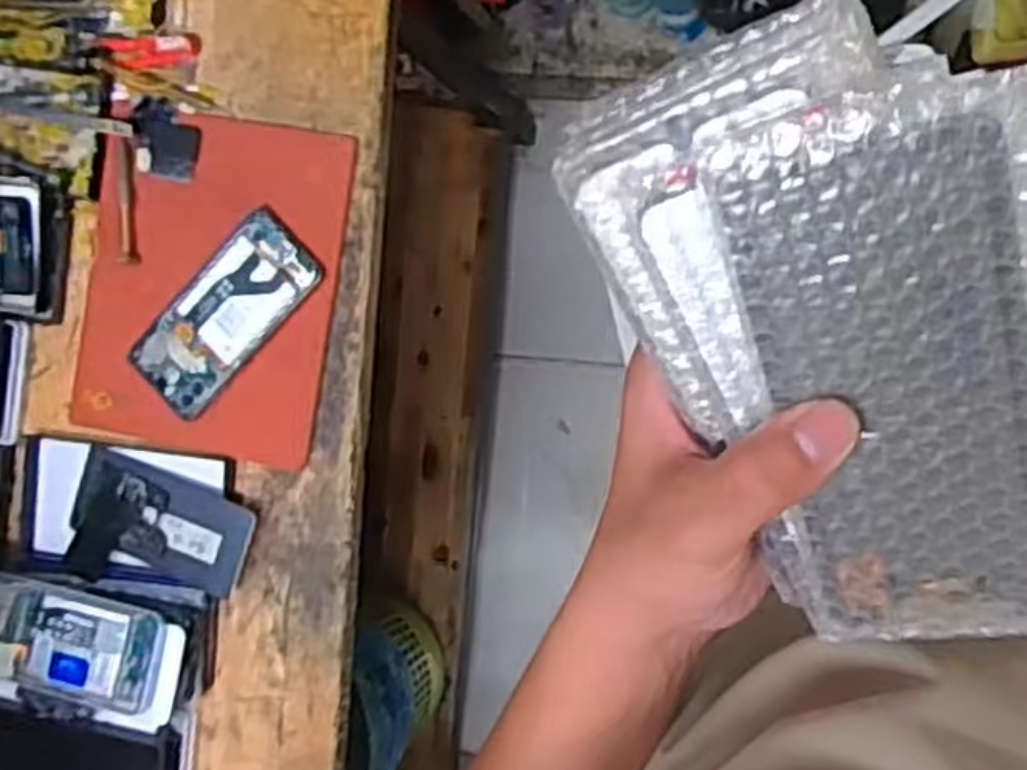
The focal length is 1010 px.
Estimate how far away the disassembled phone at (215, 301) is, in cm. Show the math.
Opposite edges: (296, 235), (153, 391)
Real size across the line of sight ≈ 15.6 cm
Size in pixels = √((296 − 153)² + (391 − 235)²) = 212 px
Depth = focal length × real size / size in pixels = 1010 × 15.6 / 212 = 74.3 cm
